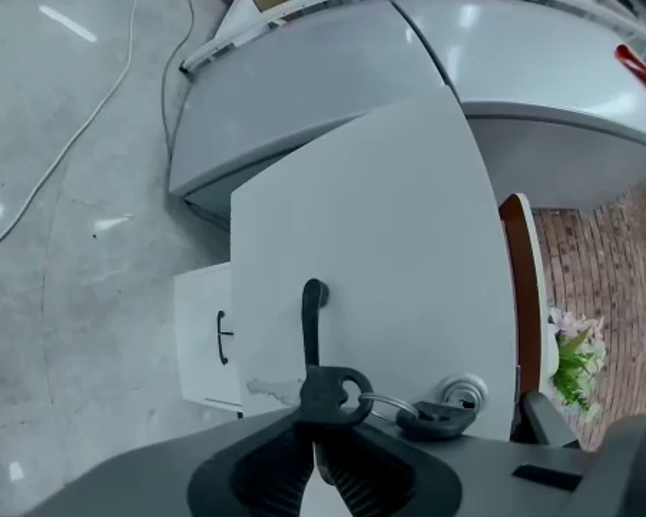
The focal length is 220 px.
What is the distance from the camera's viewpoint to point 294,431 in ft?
0.23

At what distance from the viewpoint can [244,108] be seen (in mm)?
469

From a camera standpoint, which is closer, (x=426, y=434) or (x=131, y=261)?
(x=426, y=434)

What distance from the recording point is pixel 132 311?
38.9 centimetres

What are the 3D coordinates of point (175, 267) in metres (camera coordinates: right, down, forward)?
(-0.403, 0.011, 0.531)

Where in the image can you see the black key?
[335, 394]

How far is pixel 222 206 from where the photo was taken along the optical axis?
65.1 centimetres

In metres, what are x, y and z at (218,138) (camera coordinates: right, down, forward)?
(-0.244, -0.293, 0.471)

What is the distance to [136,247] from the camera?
435 mm

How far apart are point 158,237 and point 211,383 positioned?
0.40m

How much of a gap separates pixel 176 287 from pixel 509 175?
0.95 metres

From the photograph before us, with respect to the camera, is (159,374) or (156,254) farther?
(156,254)

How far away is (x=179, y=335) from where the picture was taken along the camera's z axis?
1.549ft

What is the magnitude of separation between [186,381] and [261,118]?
64.6cm

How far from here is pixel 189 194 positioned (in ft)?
1.84

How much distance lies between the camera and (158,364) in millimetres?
407

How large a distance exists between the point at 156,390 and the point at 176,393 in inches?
2.31

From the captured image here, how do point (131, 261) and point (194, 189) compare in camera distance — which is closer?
point (131, 261)
